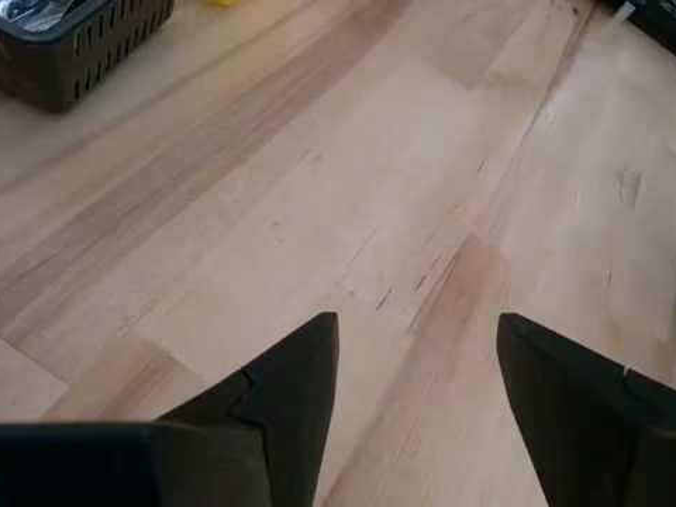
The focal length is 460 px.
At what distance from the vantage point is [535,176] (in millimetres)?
278

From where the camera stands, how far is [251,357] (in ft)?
0.583

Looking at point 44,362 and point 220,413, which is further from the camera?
point 44,362

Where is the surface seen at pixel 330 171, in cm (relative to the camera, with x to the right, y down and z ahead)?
(-0.3, -4.1, 23.2)

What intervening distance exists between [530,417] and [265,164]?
17.2 centimetres

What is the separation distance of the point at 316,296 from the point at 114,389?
81mm

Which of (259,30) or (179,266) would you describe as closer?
(179,266)

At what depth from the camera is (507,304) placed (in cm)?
22.5

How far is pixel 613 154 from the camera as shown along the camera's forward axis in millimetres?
316

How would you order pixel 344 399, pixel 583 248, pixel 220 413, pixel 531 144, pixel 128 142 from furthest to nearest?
pixel 531 144 → pixel 583 248 → pixel 128 142 → pixel 344 399 → pixel 220 413

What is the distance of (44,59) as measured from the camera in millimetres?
165

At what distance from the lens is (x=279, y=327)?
18.6 cm

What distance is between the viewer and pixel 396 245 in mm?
222

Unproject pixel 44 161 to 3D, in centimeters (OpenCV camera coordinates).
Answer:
(-11.6, -3.7, 19.1)

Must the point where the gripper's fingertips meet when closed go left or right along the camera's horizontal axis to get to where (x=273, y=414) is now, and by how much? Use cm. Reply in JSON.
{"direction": "left", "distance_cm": 2.9}

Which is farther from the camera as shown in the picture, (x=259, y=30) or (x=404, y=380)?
(x=259, y=30)

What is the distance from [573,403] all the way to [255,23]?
0.871 feet

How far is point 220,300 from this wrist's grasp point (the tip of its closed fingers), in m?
0.102

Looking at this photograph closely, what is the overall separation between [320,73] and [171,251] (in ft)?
0.453

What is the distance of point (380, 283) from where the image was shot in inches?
8.24

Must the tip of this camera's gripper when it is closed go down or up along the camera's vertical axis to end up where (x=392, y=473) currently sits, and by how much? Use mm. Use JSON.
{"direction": "down", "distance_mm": 64}

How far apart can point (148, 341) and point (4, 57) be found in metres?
0.110

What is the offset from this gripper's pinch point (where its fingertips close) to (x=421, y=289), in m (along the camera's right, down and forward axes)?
(0.020, -0.003, 0.107)

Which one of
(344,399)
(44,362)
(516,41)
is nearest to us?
(44,362)

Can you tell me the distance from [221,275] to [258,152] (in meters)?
0.067

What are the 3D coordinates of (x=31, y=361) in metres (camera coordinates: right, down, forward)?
(-0.100, 0.035, 0.158)

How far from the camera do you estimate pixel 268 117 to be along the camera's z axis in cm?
23.7
